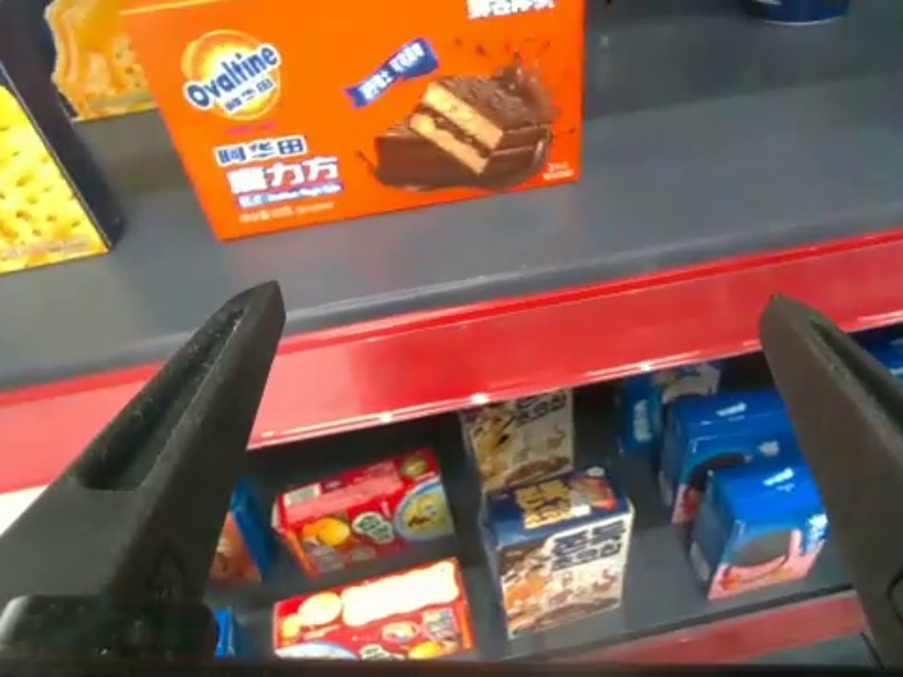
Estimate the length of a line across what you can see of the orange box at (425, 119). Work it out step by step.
Actual size ≈ 17.3 cm
Edges: (164, 119), (580, 119)
Size in pixels = 580 − 164 = 416 px
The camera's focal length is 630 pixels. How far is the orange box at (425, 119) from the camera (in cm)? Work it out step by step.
Distance from the camera = focal length × actual size / size in pixels = 630 × 17.3 / 416 = 26.2 cm
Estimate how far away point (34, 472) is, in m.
0.238
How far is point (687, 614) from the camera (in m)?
0.529
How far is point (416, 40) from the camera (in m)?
0.241
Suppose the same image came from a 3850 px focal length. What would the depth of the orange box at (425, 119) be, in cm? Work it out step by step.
Distance from the camera = focal length × actual size / size in pixels = 3850 × 17.3 / 416 = 160.1 cm
